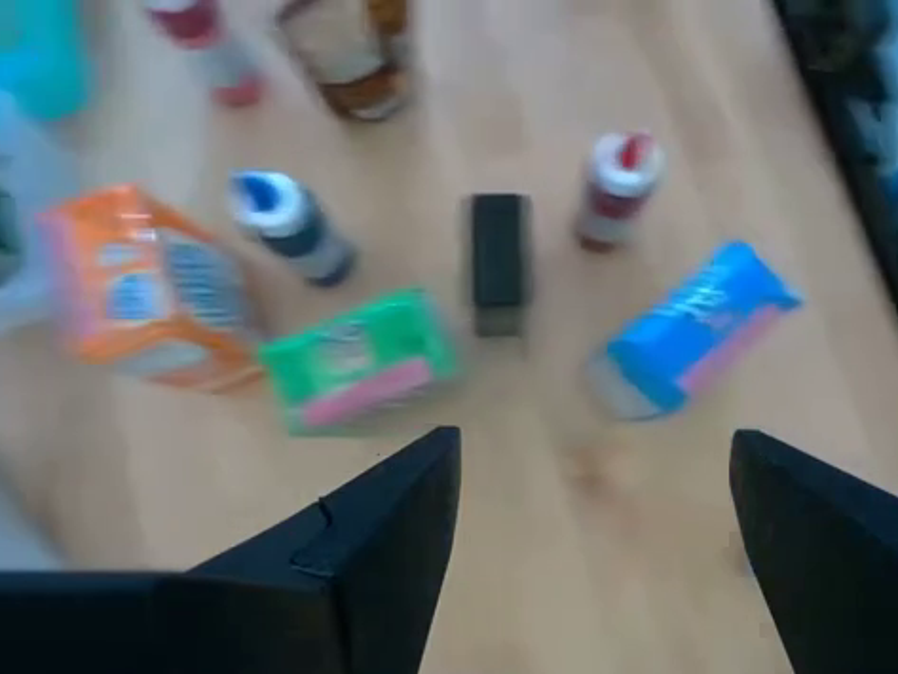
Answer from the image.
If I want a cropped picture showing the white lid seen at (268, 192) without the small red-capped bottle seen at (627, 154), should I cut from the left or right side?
right

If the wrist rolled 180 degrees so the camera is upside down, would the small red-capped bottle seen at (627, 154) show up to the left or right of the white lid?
left

